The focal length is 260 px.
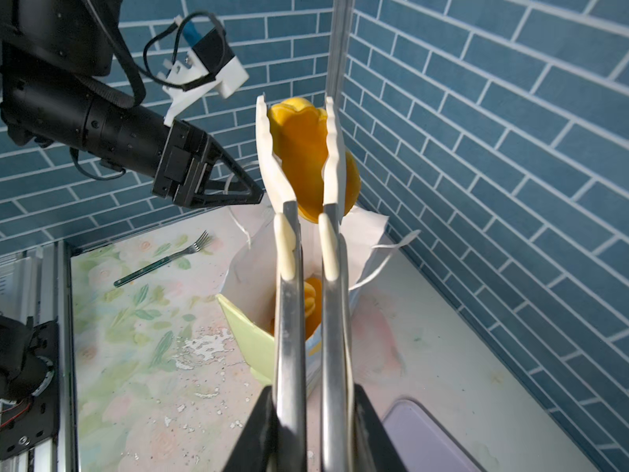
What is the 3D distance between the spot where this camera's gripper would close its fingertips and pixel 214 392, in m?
0.450

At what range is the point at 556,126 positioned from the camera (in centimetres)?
37.6

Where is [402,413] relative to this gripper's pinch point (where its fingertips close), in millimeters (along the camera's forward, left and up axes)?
(368, -157, -238)

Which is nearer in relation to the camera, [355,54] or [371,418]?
[371,418]

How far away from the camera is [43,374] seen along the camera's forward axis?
42.5cm

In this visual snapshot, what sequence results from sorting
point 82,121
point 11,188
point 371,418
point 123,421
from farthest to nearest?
point 11,188
point 123,421
point 82,121
point 371,418

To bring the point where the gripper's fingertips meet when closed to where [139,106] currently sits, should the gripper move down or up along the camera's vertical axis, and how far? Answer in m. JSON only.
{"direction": "up", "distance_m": 0.156}

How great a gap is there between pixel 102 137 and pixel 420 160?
0.551m

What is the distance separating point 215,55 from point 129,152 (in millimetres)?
107

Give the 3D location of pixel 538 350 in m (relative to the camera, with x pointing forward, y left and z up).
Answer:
(0.481, -0.404, -0.193)

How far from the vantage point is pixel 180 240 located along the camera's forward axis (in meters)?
0.655

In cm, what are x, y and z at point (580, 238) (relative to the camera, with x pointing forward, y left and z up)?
(38.6, -37.7, -0.4)

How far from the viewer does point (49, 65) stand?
190 mm

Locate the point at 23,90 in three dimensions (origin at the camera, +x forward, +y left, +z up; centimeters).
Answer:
(18.3, 20.0, 9.4)

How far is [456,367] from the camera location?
52.1cm

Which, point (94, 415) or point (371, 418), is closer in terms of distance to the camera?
point (371, 418)

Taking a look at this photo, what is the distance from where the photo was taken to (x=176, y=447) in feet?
1.317

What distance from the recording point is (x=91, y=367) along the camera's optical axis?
46.2 cm

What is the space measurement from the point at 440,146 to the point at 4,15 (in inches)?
22.61

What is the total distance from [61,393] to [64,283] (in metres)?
0.227

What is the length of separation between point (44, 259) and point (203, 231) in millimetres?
346

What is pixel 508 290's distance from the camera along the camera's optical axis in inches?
19.56

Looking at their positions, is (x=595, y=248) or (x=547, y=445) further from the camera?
(x=547, y=445)

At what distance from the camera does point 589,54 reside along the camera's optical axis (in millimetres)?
330

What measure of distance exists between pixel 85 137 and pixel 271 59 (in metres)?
0.506

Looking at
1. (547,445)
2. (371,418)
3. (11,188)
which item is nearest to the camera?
(371,418)

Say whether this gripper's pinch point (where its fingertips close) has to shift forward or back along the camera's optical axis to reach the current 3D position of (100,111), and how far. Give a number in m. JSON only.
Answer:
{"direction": "forward", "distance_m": 0.114}
